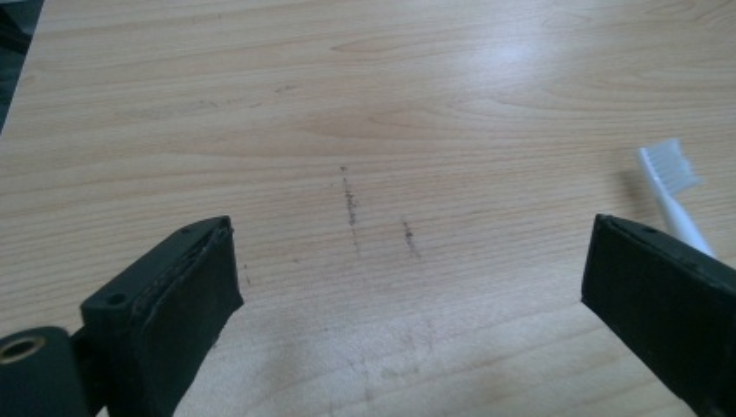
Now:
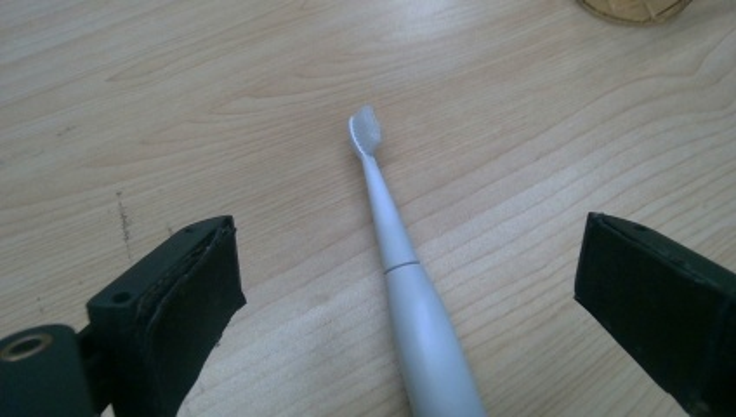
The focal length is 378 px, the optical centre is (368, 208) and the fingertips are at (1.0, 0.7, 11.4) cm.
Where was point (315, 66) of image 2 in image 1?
[565, 86]
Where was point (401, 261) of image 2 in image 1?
out of view
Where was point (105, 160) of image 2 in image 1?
[327, 128]
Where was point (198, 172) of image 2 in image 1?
[438, 167]
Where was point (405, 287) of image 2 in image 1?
out of view
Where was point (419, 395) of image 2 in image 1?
out of view
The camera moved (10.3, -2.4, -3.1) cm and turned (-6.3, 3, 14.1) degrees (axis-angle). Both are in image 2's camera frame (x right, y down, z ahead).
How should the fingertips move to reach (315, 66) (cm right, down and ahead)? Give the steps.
In image 1: (565, 86)
Lens distortion: small
Without the rotation = (565, 86) rotated by (6.3, -3, -14.1) degrees = (508, -2)
Shift in x = 508 - 315 = 193 px
Pixels from centre = 508 - 368 = 140 px
Depth = (focal length * move right - pixels from centre * move ahead) / shift = (378 * 10.3 - 140 * (-3.1)) / 193 = (3893.4 - (-434)) / 193 = 4327.4 / 193 = 22.4 cm
Right of the camera = (x - centre x) * depth / focal length = (315 - 368) * 22.4 / 378 = -3.1 cm
Down from the camera = (y - centre y) * depth / focal length = (66 - 208) * 22.4 / 378 = -8.4 cm
Offset = (right, down, depth) - fingertips = (-3.1, -8.4, 22.4) - (1.0, 0.7, 11.4) = (-4.1, -9.1, 11.0) cm
Would closing now pinch that exact spot? no
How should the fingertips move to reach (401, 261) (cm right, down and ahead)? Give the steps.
In image 1: out of view, so can't triangulate
Estimated depth: about 15.5 cm
Right of the camera = (x - centre x) * depth / focal length = (401 - 368) * 15.5 / 378 = 1.4 cm
Down from the camera = (y - centre y) * depth / focal length = (261 - 208) * 15.5 / 378 = 2.2 cm
Offset = (right, down, depth) - fingertips = (1.4, 2.2, 15.5) - (1.0, 0.7, 11.4) = (0.4, 1.5, 4.1) cm
Would closing now pinch that exact spot? no
